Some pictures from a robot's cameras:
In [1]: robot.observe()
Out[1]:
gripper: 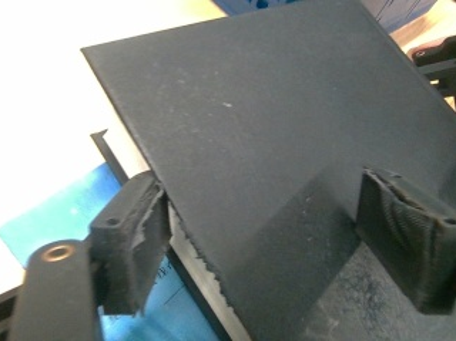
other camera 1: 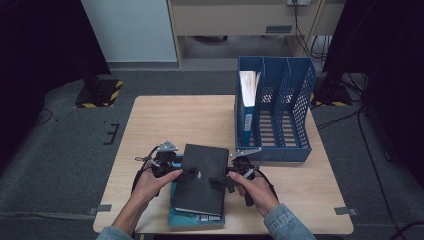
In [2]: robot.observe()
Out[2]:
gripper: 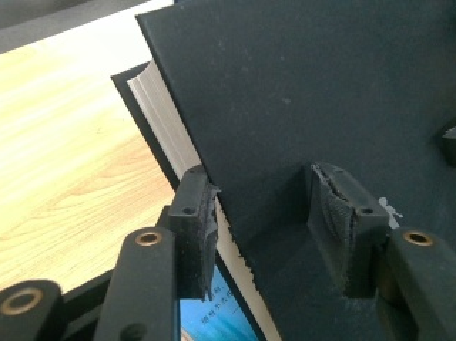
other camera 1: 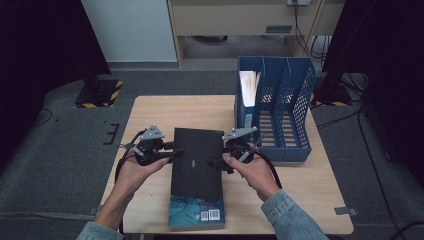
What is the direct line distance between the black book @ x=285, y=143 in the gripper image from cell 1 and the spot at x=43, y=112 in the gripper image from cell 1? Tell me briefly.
Roughly 16.2 cm in a straight line.
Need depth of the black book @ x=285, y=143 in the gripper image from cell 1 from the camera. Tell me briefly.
Somewhere near 10.4 cm.
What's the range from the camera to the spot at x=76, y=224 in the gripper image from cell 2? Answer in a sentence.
The spot at x=76, y=224 in the gripper image from cell 2 sits about 26.3 cm away.
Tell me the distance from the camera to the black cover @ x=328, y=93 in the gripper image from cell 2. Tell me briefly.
About 9.9 cm.
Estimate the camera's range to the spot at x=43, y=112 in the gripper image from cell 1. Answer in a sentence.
I'd say 19.1 cm.
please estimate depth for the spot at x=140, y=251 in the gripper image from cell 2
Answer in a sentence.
The spot at x=140, y=251 in the gripper image from cell 2 sits about 6.2 cm away.
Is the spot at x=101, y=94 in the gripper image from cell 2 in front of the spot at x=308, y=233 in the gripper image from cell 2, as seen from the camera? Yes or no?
No.
